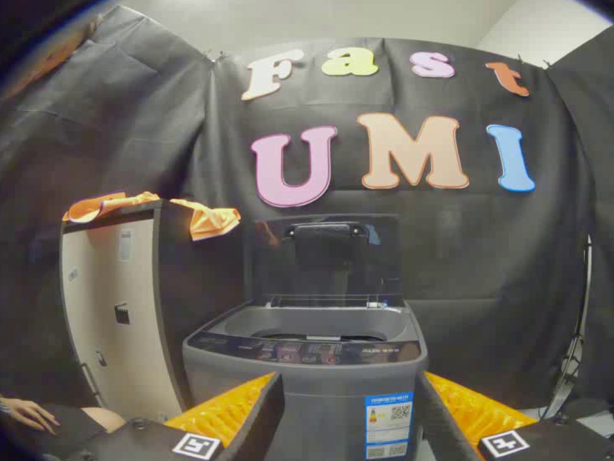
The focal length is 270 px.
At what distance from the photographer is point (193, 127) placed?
37.20 inches

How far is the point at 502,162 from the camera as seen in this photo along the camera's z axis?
2.289 feet

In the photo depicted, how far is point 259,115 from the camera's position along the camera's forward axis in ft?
3.08

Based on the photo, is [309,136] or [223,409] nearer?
[223,409]

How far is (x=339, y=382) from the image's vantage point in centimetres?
28.1

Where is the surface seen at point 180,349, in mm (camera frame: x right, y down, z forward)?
(-219, 209, 377)

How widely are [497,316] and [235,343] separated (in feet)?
2.45

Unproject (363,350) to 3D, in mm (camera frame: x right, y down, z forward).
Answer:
(73, 186, 332)

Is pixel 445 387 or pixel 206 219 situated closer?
pixel 445 387

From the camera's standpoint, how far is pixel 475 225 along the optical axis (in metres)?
0.70

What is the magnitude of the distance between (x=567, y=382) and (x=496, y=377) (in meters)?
0.50

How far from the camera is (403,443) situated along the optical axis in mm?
251

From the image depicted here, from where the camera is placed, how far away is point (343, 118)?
830mm

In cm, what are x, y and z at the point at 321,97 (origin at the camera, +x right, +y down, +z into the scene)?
(2.8, -55.0, 87.5)

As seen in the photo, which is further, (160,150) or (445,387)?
(160,150)

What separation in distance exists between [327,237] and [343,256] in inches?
2.53

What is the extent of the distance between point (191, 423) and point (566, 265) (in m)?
1.05

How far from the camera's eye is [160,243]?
366mm

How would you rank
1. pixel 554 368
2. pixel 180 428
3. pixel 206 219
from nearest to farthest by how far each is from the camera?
pixel 180 428
pixel 206 219
pixel 554 368

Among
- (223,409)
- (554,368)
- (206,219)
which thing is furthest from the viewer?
(554,368)

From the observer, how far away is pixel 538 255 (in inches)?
24.87

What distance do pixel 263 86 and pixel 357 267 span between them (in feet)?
2.97

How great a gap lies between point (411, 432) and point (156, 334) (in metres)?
0.42
